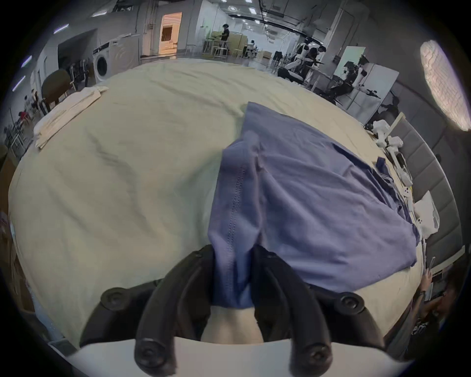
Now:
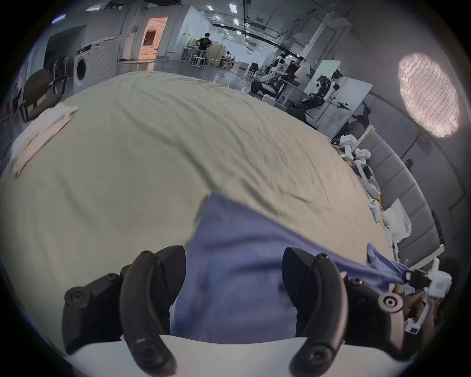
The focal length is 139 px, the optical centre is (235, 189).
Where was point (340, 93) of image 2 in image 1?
[368, 80]
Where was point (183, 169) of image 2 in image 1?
[230, 124]
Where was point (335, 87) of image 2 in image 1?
[363, 74]
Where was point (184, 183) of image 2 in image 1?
[233, 135]
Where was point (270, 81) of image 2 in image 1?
[296, 68]
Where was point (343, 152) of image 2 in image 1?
[376, 138]
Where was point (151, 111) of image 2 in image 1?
[188, 83]
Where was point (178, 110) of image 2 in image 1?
[215, 83]
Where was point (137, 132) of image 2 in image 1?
[177, 97]
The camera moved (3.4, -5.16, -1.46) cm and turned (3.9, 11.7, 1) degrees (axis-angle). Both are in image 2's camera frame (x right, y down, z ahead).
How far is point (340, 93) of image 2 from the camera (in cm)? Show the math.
Match in image 1: (368, 80)
Lens distortion: too large to triangulate
Depth ≈ 208.0 cm
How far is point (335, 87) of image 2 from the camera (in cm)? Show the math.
Match in image 1: (363, 74)
Lens distortion: too large to triangulate
Depth ≈ 154.6 cm
